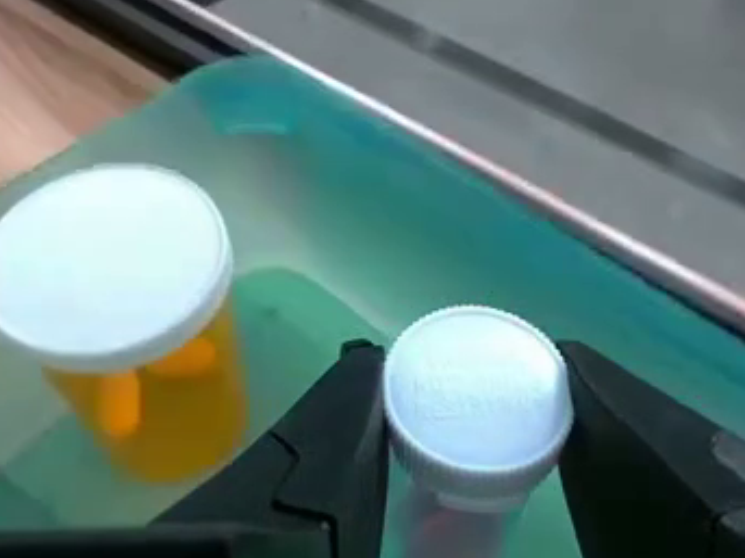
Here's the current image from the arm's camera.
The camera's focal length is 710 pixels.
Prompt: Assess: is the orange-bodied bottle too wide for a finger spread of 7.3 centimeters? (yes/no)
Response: No.

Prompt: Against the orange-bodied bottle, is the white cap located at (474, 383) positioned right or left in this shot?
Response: Right.

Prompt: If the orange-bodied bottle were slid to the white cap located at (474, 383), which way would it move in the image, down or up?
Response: Down.

